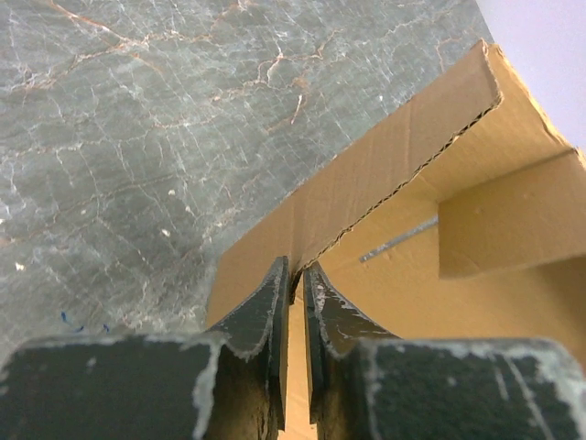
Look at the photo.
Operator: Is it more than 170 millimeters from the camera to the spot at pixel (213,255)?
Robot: yes
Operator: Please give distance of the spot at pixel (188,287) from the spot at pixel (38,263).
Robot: 77 millimeters
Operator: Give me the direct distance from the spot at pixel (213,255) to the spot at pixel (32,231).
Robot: 97 millimeters
